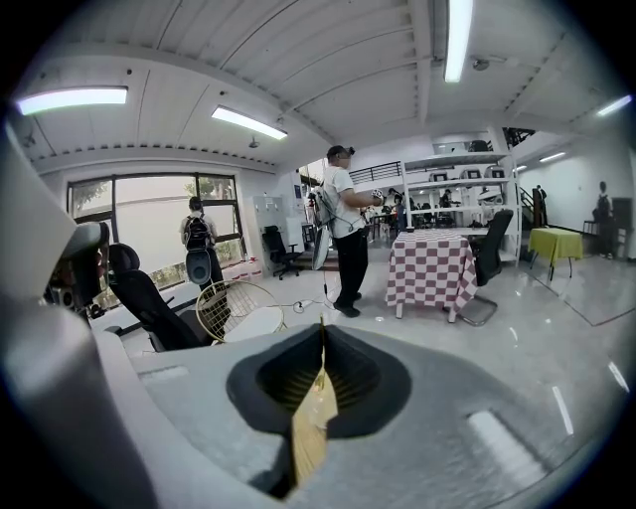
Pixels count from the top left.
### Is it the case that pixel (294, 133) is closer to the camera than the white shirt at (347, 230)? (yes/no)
No

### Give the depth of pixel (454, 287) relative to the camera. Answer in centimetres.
99.2 cm

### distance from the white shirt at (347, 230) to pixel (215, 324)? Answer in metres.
1.306 m

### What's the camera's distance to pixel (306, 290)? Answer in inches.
98.7 in

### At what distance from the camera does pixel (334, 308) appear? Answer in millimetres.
1830 mm

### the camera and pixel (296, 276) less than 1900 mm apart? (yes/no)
No

